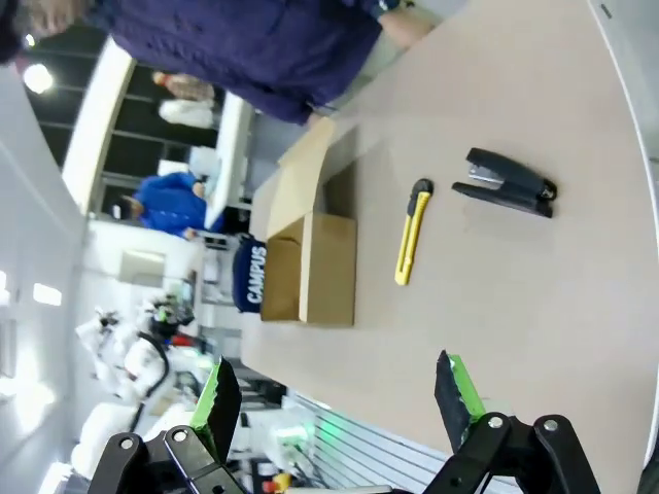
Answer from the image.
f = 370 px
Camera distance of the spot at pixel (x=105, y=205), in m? 5.584 m
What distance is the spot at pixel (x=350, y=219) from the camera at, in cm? 64.0 cm
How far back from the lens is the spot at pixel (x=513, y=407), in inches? 12.6 in
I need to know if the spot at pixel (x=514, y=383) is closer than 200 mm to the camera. no
